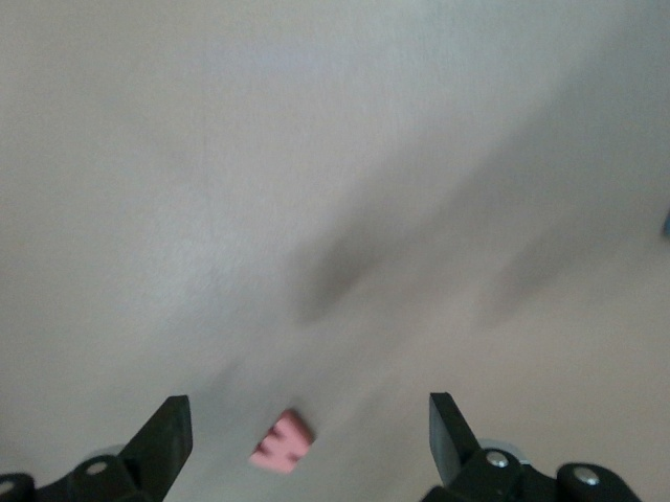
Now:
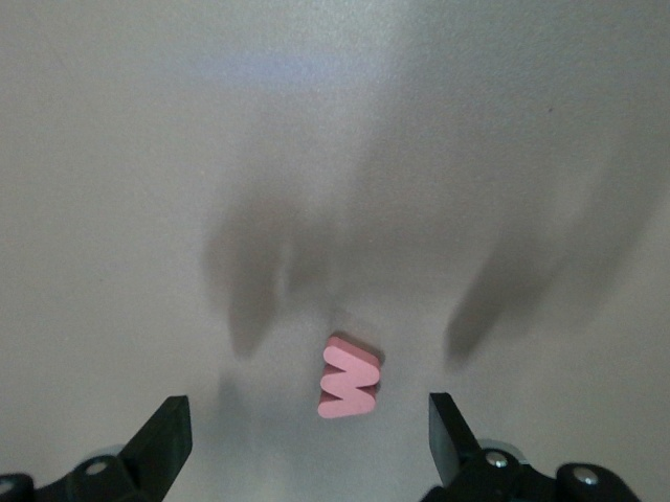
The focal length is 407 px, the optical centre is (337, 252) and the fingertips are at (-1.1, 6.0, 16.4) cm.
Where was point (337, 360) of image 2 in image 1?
[284, 427]
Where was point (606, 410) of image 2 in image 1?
out of view
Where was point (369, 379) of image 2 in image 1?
[299, 450]
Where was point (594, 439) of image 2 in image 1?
out of view
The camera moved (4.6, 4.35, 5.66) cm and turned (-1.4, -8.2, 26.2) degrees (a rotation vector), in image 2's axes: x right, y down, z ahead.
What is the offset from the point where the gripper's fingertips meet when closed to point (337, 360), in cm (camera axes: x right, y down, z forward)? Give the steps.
Match in image 1: (284, 427)
Lens distortion: small
Corrected for the turn = (284, 427) rotated by (1.4, 8.2, -26.2) degrees = (421, 409)
Disparity in x = 421 - 337 = 84 px
Pixels from centre = 421 - 337 = 84 px
Depth = (focal length * move right - pixels from centre * move ahead) / disparity = (407 * 4.6 - 84 * 5.66) / 84 = (1872.2 - 475.44) / 84 = 1396.76 / 84 = 16.6 cm
Right of the camera = (x - centre x) * depth / focal length = (337 - 337) * 16.6 / 407 = 0.0 cm
Down from the camera = (y - centre y) * depth / focal length = (360 - 252) * 16.6 / 407 = 4.4 cm
Offset = (right, down, depth) - fingertips = (0.0, 4.4, 16.6) - (-1.1, 6.0, 16.4) = (1.1, -1.6, 0.2) cm
Would closing now pinch that exact spot? maybe
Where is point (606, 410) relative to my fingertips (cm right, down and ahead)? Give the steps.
Match in image 1: out of view, so can't triangulate
Estimated depth ~ 16.8 cm
Right of the camera ~ 11.3 cm
Down from the camera ~ 6.6 cm
Offset = (right, down, depth) - fingertips = (11.3, 6.6, 16.8) - (-1.1, 6.0, 16.4) = (12.4, 0.6, 0.4) cm
Would closing now pinch that exact spot? no
